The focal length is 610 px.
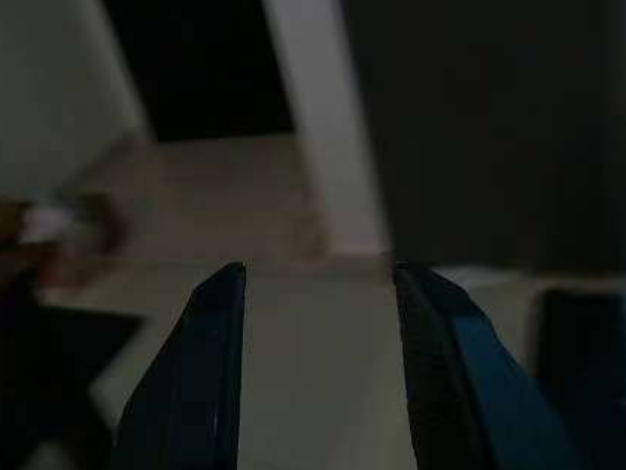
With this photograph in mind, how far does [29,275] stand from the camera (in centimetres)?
48.1

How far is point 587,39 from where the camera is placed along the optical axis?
3.257 ft

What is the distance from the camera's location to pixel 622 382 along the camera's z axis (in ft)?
3.414

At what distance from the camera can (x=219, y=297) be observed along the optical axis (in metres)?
0.094

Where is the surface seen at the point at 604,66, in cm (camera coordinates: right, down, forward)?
(46.3, -27.1, 100.7)

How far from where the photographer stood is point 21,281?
473mm

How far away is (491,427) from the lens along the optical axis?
7.2 cm

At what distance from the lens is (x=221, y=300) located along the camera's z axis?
3.65 inches

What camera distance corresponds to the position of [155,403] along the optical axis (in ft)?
0.240

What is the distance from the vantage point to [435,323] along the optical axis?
8.7cm
